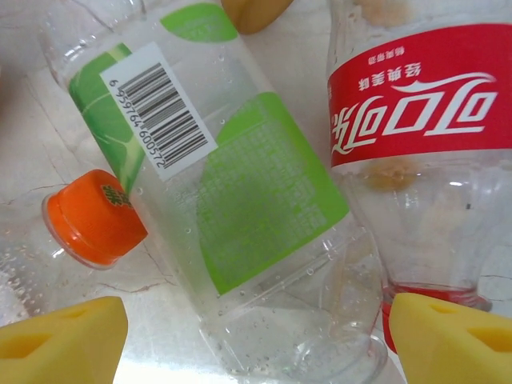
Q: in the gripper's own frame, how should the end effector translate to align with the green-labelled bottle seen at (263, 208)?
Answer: Move the gripper 0.1 in right and 1.3 in up.
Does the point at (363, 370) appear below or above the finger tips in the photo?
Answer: In the photo, the point at (363, 370) is below the finger tips.
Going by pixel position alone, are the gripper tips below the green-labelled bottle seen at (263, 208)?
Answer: Yes.
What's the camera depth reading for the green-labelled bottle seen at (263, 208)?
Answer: About 3.2 in from the camera.
